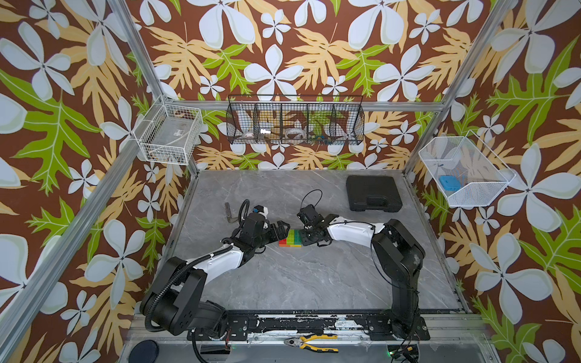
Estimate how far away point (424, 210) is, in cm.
112.0
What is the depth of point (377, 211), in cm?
106.9
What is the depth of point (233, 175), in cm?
122.5
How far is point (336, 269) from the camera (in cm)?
89.3
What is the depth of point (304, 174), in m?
1.230
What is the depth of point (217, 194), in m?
1.131
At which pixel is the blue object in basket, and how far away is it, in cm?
(450, 183), 81.8 cm
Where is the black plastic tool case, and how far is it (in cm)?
(364, 195), 106.8 cm
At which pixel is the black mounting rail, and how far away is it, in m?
(365, 324), 0.773 m
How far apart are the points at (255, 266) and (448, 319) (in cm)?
72.8
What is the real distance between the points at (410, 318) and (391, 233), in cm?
27.2
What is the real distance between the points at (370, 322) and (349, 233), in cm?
38.6
